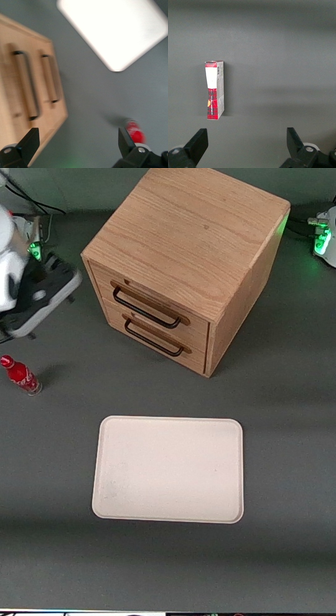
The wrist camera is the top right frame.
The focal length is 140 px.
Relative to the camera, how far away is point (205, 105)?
0.57 meters

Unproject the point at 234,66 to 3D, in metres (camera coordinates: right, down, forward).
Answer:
(-0.069, -0.069, 0.533)

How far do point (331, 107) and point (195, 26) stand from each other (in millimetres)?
625

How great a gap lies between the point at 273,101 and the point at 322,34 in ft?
1.04

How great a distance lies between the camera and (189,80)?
0.55 metres

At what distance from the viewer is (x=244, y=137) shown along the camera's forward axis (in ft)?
1.93

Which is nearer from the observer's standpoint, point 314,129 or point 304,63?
point 304,63

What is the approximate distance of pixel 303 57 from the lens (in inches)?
20.40

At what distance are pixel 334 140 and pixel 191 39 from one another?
0.73 meters

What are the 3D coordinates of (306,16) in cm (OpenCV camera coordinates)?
(20.0, -24.6, 49.0)

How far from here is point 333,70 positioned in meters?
0.53

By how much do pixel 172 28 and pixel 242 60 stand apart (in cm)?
28.3

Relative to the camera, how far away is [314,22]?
49.2 cm

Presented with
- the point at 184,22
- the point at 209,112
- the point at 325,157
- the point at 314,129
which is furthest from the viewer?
the point at 314,129

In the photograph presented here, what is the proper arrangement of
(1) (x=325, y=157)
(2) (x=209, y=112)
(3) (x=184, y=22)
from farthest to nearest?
(3) (x=184, y=22), (2) (x=209, y=112), (1) (x=325, y=157)

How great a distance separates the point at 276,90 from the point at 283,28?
9.38 inches

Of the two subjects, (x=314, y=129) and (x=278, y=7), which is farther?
(x=314, y=129)

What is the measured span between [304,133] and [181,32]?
0.64m

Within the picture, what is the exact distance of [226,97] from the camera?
0.56m

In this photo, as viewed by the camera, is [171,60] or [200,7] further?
[171,60]

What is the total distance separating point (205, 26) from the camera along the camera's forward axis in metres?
0.51

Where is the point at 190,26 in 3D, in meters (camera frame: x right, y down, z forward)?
(-0.228, -0.213, 0.510)

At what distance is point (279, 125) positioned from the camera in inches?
22.66
